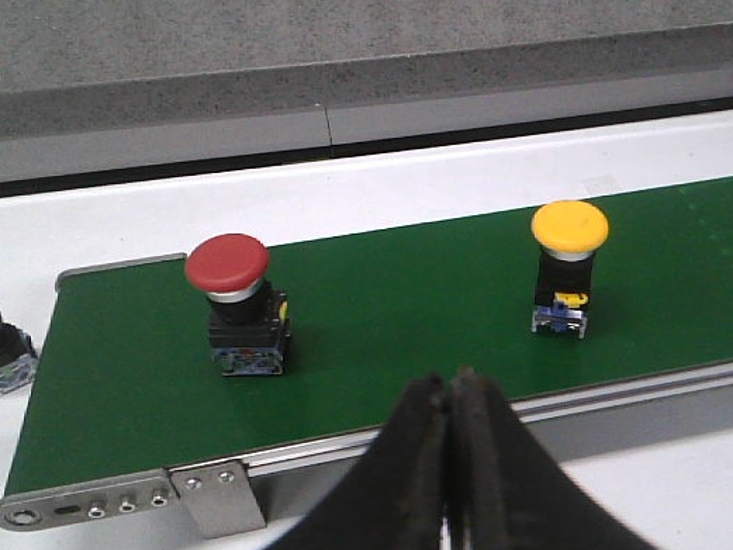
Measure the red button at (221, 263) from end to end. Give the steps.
Actual size ≈ 3.7 cm
Edge pixels: (186, 263), (268, 263)
Size in pixels = 268 − 186 = 82 px
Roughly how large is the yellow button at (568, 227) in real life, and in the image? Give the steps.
Actual size ≈ 3.7 cm
Edge pixels: (532, 227), (608, 227)
Size in pixels = 608 − 532 = 76 px
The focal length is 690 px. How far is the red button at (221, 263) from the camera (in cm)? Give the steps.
Depth = focal length × actual size / size in pixels = 690 × 3.7 / 82 = 31.1 cm
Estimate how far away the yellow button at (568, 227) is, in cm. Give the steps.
Depth = focal length × actual size / size in pixels = 690 × 3.7 / 76 = 33.6 cm
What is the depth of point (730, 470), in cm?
39.9
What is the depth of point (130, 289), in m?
0.416
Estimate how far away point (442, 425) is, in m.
0.102
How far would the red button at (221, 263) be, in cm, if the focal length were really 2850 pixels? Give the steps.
Depth = focal length × actual size / size in pixels = 2850 × 3.7 / 82 = 128.6 cm
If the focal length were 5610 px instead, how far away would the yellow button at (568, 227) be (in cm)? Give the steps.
Depth = focal length × actual size / size in pixels = 5610 × 3.7 / 76 = 273.1 cm
